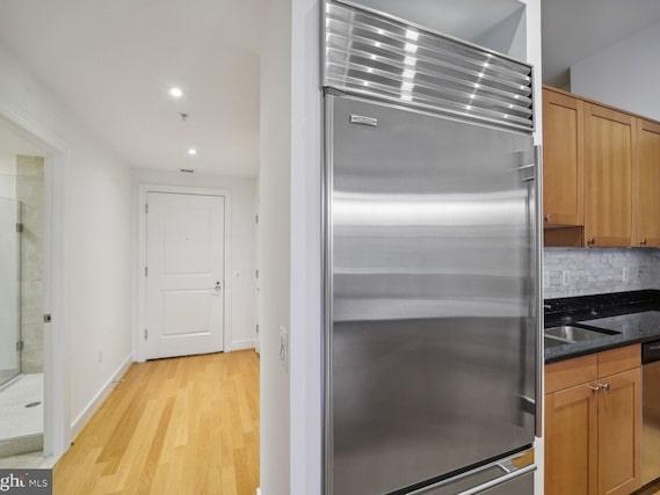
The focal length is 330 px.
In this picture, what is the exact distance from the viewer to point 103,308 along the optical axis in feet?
10.7

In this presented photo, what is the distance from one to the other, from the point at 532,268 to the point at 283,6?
128cm

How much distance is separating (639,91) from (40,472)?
5.04 m

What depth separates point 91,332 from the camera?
292 centimetres

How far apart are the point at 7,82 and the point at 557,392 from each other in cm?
316

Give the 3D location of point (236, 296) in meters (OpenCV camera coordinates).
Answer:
(-1.32, 0.69, 4.74)

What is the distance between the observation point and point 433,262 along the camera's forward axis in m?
1.04

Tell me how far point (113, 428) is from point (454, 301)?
2.96m

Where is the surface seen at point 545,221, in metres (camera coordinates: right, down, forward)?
(1.19, -0.14, 1.76)

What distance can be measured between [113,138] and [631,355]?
4282mm

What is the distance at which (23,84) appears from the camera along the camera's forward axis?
199 cm

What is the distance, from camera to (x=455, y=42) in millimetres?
1112

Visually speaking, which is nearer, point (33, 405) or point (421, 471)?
point (421, 471)

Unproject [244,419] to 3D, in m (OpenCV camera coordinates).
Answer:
(-0.72, 1.45, 2.82)

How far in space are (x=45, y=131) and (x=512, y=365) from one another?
292cm

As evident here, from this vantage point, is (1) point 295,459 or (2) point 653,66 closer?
(1) point 295,459

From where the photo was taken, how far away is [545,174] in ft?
5.66

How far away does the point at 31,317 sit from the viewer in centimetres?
286

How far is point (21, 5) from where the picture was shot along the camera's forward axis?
5.00 ft

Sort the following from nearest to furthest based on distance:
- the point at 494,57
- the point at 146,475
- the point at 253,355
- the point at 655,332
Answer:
the point at 494,57, the point at 655,332, the point at 146,475, the point at 253,355

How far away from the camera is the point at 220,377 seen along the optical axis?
377 cm

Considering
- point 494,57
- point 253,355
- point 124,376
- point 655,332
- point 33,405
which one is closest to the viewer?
point 494,57

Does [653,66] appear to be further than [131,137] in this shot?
No
